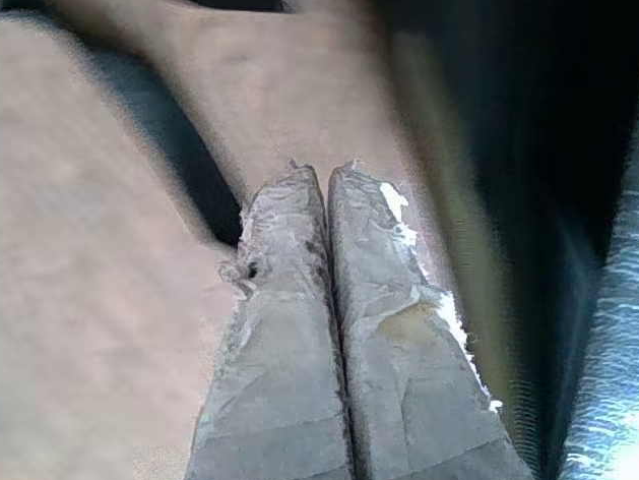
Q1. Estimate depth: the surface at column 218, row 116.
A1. 31.6 centimetres.

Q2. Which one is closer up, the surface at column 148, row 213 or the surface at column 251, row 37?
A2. The surface at column 251, row 37.

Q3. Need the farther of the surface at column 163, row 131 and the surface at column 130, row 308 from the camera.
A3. The surface at column 130, row 308.

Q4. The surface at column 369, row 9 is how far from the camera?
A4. 28.4 centimetres.

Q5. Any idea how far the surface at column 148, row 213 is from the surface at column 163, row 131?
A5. 5.2 centimetres.

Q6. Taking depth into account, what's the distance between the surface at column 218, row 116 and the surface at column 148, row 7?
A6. 6.0 centimetres.

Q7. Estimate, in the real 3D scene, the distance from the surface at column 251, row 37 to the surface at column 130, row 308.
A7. 18.6 centimetres.

